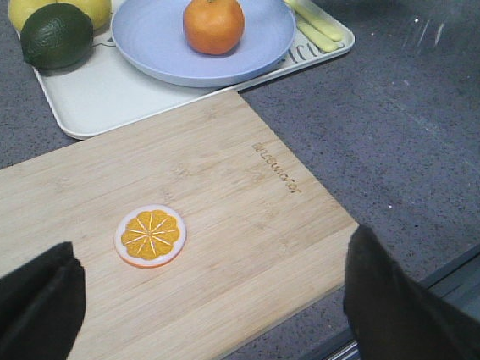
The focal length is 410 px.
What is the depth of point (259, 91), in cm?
47.7
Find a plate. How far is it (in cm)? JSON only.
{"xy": [148, 34], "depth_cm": 55.0}
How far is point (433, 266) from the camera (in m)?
0.339
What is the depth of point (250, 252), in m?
0.332
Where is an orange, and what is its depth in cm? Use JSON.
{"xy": [213, 23], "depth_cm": 47.2}
